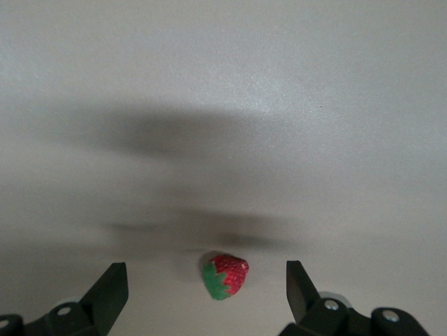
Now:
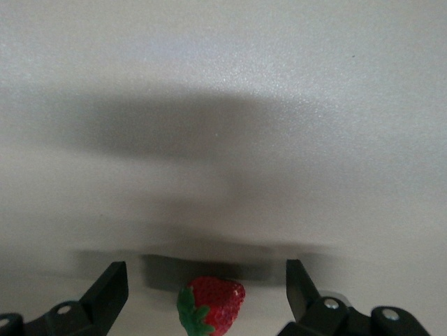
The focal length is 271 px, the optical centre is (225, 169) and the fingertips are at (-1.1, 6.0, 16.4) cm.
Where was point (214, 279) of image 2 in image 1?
[228, 257]
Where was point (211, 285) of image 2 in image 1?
[226, 261]
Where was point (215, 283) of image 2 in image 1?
[228, 260]
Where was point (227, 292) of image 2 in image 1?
[237, 265]
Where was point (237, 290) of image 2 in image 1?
[243, 265]
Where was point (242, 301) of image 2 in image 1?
[247, 272]
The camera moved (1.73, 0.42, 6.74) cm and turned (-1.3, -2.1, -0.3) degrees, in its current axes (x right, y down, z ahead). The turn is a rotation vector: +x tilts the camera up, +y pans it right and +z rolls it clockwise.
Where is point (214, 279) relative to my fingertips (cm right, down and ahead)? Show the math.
Same point in image 1: (228, 257)
Lens distortion: small
Corrected for the turn = (228, 257) rotated by (1.3, 2.1, 0.3) degrees = (237, 250)
Parallax in y = 250 - 279 = -29 px
Pixels from centre = 250 - 169 = 81 px
Depth = (focal length · move down - pixels from centre · move ahead) / parallax = (271 · 0.42 - 81 · 6.74) / (-29) = (113.82 - 545.94) / (-29) = -432.12 / (-29) = 14.9 cm
Right of the camera = (x - centre x) · depth / focal length = (214 - 225) · 14.9 / 271 = -0.6 cm
Down from the camera = (y - centre y) · depth / focal length = (279 - 169) · 14.9 / 271 = 6.0 cm
From the fingertips = (right, down, depth) - fingertips = (-0.6, 6.0, 14.9) - (-1.1, 6.0, 16.4) = (0.5, 0.0, -1.5) cm
Between the fingers? yes
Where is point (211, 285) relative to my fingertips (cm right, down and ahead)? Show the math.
Same point in image 1: (226, 261)
Lens distortion: small
Corrected for the turn = (226, 261) rotated by (1.3, 2.1, 0.3) degrees = (235, 254)
Parallax in y = 254 - 285 = -31 px
Pixels from centre = 254 - 169 = 85 px
Depth = (focal length · move down - pixels from centre · move ahead) / parallax = (271 · 0.42 - 85 · 6.74) / (-31) = (113.82 - 572.9) / (-31) = -459.08 / (-31) = 14.8 cm
Right of the camera = (x - centre x) · depth / focal length = (211 - 225) · 14.8 / 271 = -0.8 cm
Down from the camera = (y - centre y) · depth / focal length = (285 - 169) · 14.8 / 271 = 6.3 cm
From the fingertips = (right, down, depth) - fingertips = (-0.8, 6.3, 14.8) - (-1.1, 6.0, 16.4) = (0.3, 0.3, -1.6) cm
Between the fingers? yes
